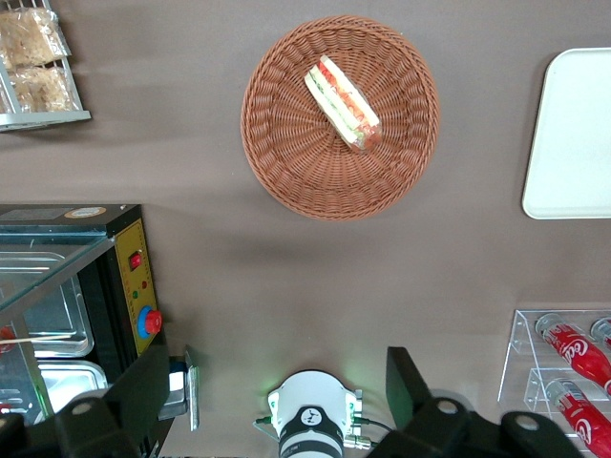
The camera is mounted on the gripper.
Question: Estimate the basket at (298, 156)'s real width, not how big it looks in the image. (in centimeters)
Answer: 29.2cm

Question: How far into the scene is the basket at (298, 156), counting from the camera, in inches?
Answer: 24.0in

